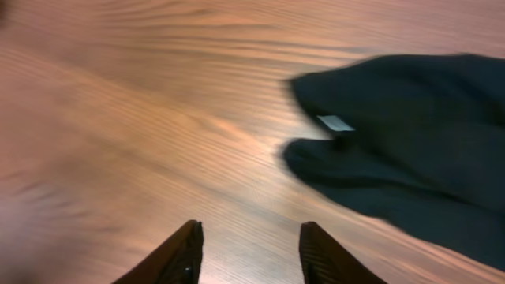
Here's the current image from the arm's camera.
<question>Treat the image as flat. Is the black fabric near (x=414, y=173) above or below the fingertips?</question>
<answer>Above</answer>
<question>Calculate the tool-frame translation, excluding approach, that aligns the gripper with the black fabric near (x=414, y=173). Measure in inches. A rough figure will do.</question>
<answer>Right 6 in / down 2 in</answer>
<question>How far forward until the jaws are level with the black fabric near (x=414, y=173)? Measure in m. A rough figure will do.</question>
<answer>Around 0.13 m</answer>
